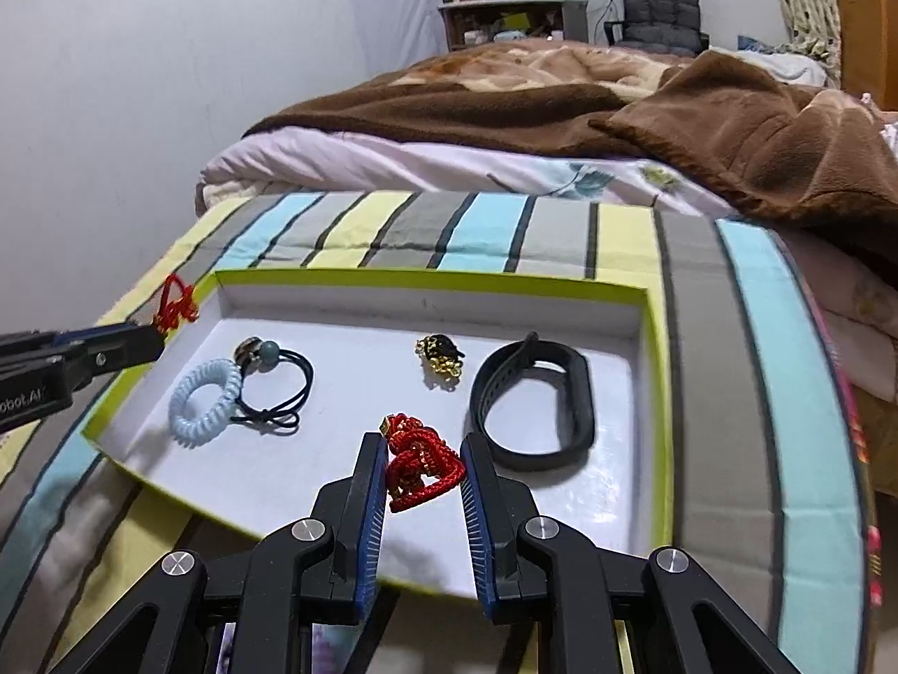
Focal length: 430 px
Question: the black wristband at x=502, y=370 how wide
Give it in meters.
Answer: 0.053 meters

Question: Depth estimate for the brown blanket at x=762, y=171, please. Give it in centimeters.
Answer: 35.4 centimeters

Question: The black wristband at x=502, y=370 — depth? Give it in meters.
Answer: 0.193 meters

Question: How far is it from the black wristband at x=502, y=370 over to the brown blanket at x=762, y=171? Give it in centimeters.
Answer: 45.0 centimeters

